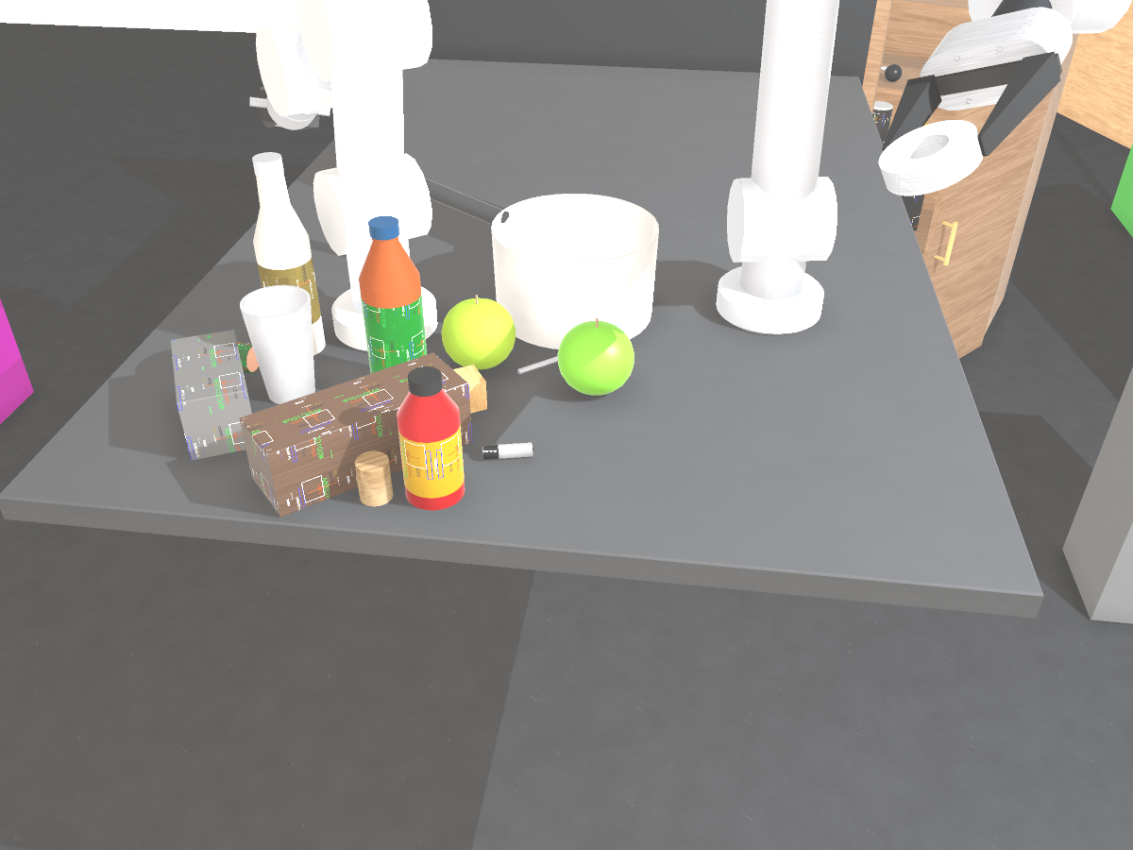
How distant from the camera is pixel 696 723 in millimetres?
1721

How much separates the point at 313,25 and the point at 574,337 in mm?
400

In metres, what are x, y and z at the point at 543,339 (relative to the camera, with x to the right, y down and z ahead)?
(-0.027, -0.101, 1.185)

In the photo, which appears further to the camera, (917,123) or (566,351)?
(566,351)

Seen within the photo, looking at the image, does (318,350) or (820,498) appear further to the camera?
(318,350)

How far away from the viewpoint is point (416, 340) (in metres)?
1.056

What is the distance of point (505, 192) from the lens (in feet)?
5.180

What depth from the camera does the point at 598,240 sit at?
4.284 ft

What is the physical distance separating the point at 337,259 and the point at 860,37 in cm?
126.8

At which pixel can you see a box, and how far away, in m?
[335,433], 0.925 m

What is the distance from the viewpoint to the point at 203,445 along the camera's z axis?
3.284 feet

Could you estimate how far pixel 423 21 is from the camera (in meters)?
0.978

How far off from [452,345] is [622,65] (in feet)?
4.147

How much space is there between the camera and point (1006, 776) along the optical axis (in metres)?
1.637

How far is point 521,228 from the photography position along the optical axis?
1.273m

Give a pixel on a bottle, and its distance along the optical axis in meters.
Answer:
(431,442), 0.900 meters

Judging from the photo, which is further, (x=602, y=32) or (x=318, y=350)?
(x=602, y=32)

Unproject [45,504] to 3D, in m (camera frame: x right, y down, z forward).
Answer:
(-0.496, 0.076, 0.956)

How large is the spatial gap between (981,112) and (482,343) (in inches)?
62.56
